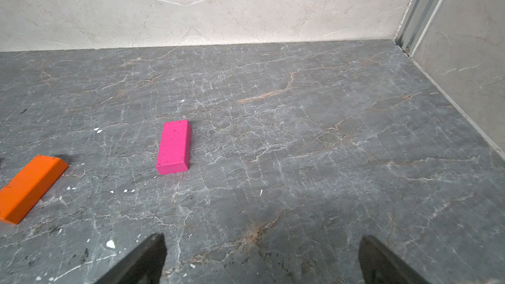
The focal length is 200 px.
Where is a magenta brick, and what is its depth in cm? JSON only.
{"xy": [173, 158], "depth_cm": 20.6}
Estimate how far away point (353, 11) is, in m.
0.39
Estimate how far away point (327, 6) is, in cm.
38.6
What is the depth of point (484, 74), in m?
0.28
